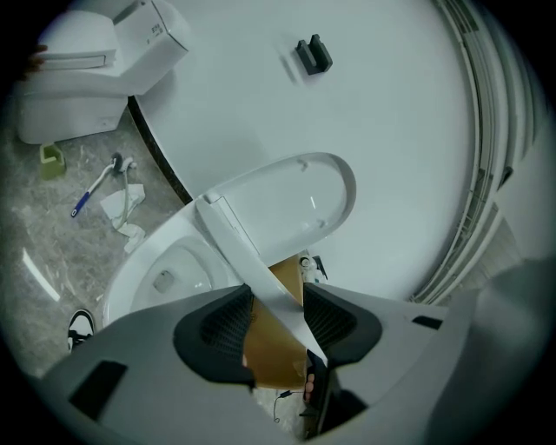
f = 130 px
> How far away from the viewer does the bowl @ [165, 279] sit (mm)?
439mm
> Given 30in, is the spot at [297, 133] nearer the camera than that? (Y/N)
Y
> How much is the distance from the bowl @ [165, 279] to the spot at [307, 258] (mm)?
647mm
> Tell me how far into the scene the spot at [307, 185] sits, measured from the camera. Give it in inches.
18.6in
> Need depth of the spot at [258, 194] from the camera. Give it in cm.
46.9cm
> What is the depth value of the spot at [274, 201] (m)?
0.487m
